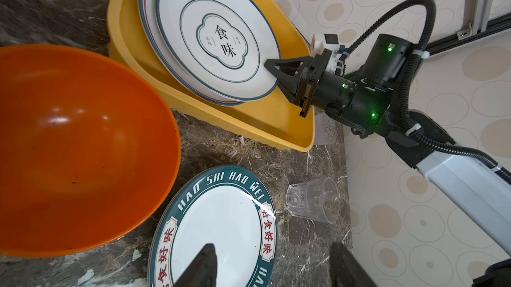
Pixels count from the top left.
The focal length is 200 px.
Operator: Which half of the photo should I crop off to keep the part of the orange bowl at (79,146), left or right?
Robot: right
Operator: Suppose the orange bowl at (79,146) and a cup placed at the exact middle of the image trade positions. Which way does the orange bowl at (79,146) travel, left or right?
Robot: right
